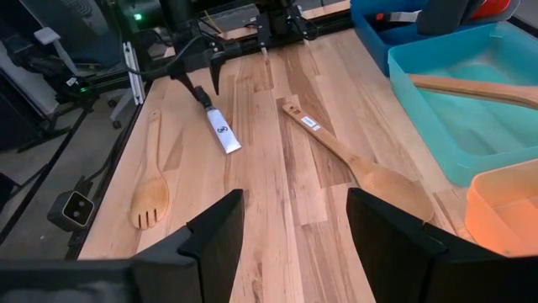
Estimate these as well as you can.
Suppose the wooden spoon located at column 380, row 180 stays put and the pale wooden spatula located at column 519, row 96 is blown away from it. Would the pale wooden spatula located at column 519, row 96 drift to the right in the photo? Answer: yes
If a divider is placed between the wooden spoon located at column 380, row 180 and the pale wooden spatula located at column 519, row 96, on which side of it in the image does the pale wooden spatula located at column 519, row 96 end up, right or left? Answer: right
